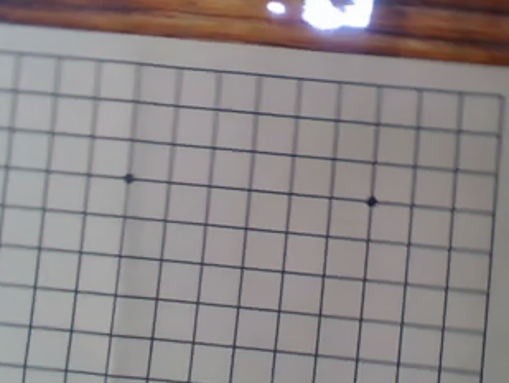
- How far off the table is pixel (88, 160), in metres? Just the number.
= 0.000
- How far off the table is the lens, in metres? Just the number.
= 0.427
